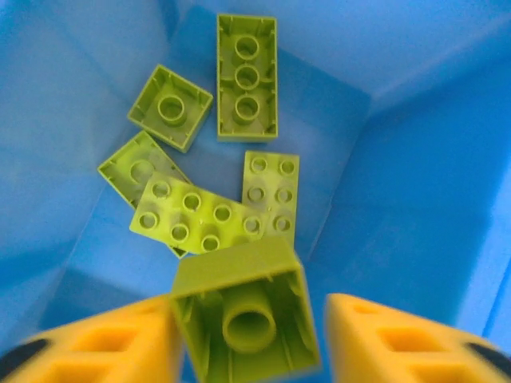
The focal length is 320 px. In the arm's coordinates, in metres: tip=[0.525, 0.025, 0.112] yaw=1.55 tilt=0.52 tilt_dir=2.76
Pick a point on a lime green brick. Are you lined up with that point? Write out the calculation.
Lime green brick: at (240, 301)
Spot straight below the gripper: (255, 308)
Error right in the picture: about -0.006 m
Error up in the picture: about 0.007 m
Picture right, in the arm's axes = (cos(yaw), sin(yaw)) = (cos(1.55), sin(1.55)) = (0.021, 1.000)
Picture up, in the arm's axes = (-sin(yaw), cos(yaw)) = (-1.000, 0.021)
Move = error right * picture right + error up * picture up = -0.006 * (0.021, 1.000) + 0.007 * (-1.000, 0.021) = (-0.007, -0.006) m
New position = tip + move = (0.525, 0.025) + (-0.007, -0.006) = (0.518, 0.019) m
Distance to move = sqrt((-0.007)^2 + (-0.006)^2) = 0.009 m
Lined up (within 0.02 m)? 0.009 < 0.02, so yes
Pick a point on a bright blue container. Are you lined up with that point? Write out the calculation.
Bright blue container: at (394, 91)
Spot straight below the gripper: (255, 308)
Error right in the picture: about 0.093 m
Error up in the picture: about 0.093 m
Picture right, in the arm's axes = (cos(yaw), sin(yaw)) = (cos(1.55), sin(1.55)) = (0.021, 1.000)
Picture up, in the arm's axes = (-sin(yaw), cos(yaw)) = (-1.000, 0.021)
Move = error right * picture right + error up * picture up = 0.093 * (0.021, 1.000) + 0.093 * (-1.000, 0.021) = (-0.091, 0.095) m
New position = tip + move = (0.525, 0.025) + (-0.091, 0.095) = (0.434, 0.120) m
Distance to move = sqrt((-0.091)^2 + 0.095^2) = 0.132 m
Lined up (within 0.02 m)? 0.132 >= 0.02, so no
